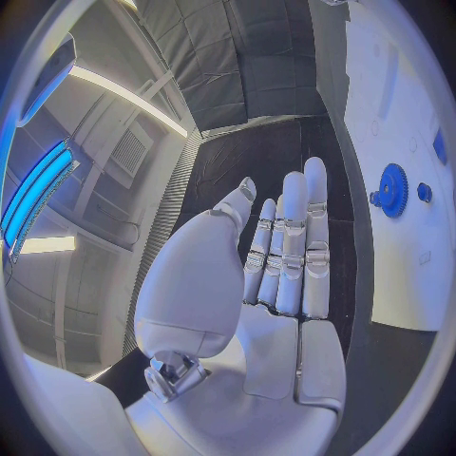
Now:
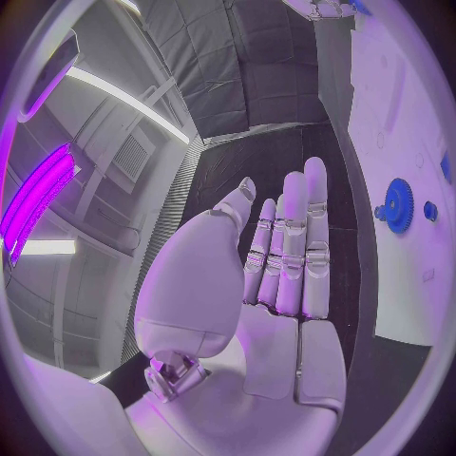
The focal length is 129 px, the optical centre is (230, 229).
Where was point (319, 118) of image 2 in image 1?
[317, 110]
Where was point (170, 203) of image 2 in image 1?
[169, 197]
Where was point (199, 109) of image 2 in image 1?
[196, 102]
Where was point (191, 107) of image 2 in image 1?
[189, 100]
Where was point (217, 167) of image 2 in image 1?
[215, 160]
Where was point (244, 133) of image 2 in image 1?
[242, 125]
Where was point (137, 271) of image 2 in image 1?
[137, 265]
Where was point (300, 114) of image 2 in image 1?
[299, 106]
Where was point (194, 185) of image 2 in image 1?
[192, 179]
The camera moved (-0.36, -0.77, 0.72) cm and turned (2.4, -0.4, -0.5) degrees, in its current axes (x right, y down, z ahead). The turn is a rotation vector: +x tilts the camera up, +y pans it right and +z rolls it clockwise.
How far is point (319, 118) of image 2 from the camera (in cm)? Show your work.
Match in image 1: (317, 110)
Lens distortion: too large to triangulate
Depth ~ 87.5 cm
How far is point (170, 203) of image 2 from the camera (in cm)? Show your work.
Match in image 1: (169, 197)
Lens distortion: too large to triangulate
Depth ~ 131.1 cm
